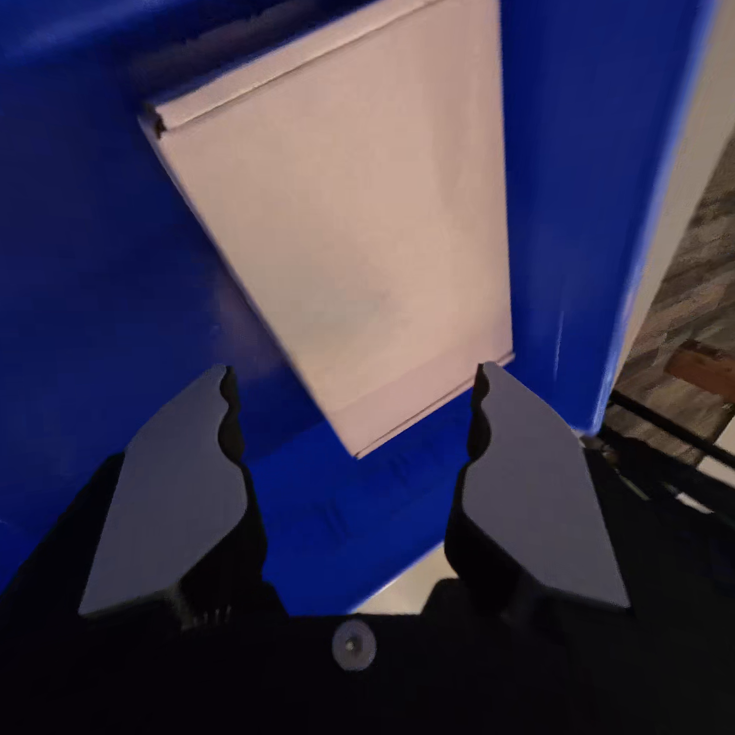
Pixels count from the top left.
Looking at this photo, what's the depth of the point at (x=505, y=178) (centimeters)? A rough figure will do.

15cm, roughly.

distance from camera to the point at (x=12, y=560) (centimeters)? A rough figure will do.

That's 17cm.

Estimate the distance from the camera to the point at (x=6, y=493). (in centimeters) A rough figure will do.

The camera is 17cm from the point at (x=6, y=493).

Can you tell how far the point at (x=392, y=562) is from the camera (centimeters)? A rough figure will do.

Looks like 17cm.

